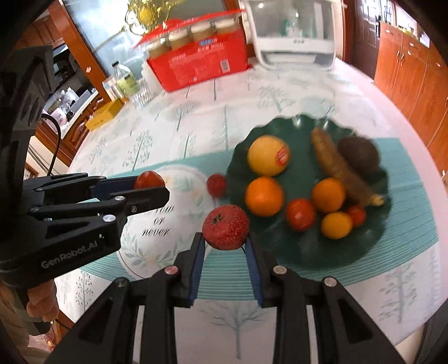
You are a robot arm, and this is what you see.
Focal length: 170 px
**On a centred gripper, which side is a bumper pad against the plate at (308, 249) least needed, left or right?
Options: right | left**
left

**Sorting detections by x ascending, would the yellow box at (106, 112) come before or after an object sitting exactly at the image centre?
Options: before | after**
before

